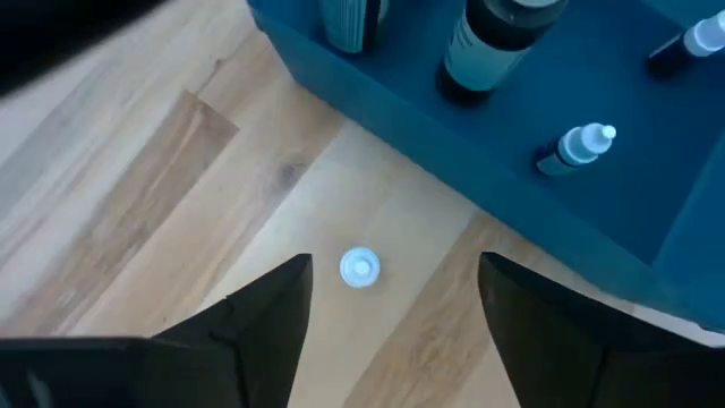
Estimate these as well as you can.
(1) If the white cap at (358, 262) and the small dark bottle at (698, 43) swapped places, which one would move rightward in the picture, the white cap at (358, 262) or the small dark bottle at (698, 43)? Answer in JSON.
Solution: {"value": "the white cap"}
(2) If a tool sweeps the small dark bottle at (698, 43) rightward in the camera image, does the small dark bottle at (698, 43) get closer to the white cap at (358, 262)? Answer in JSON.
Solution: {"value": "no"}
(3) Tearing strips off a print of this image starting at its bottom, which of the small dark bottle at (698, 43) or the white cap at (358, 262) is torn away first? Answer in JSON.
Solution: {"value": "the white cap"}
